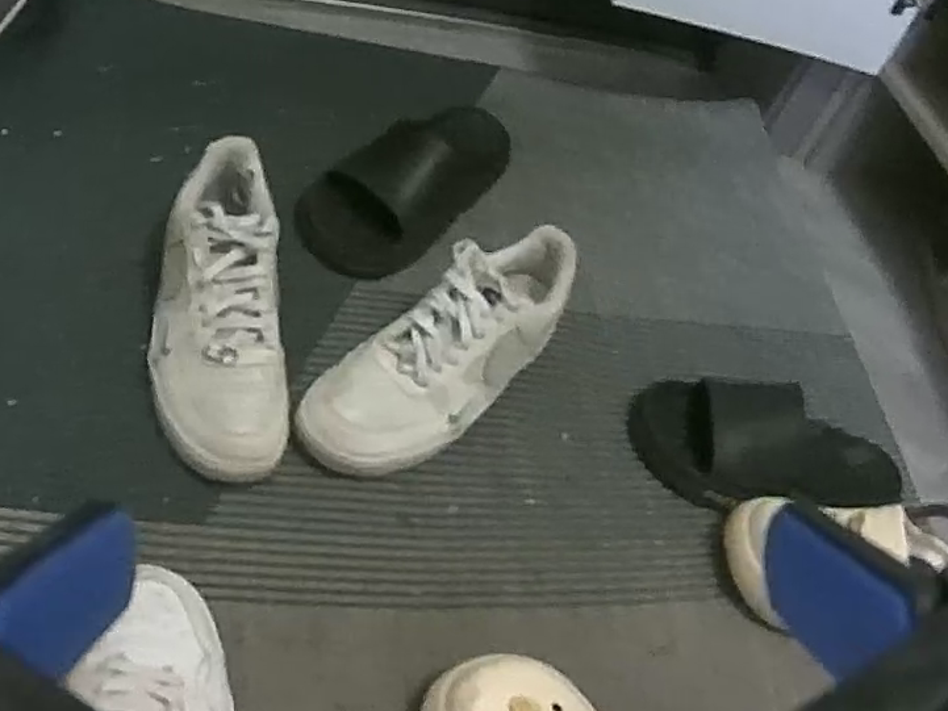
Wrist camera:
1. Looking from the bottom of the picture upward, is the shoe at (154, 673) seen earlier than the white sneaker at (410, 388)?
Yes
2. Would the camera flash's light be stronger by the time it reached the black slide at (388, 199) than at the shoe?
No
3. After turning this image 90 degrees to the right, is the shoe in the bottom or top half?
Top
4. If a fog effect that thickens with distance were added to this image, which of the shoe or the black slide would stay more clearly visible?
The shoe
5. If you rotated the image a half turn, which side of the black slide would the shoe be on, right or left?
Right
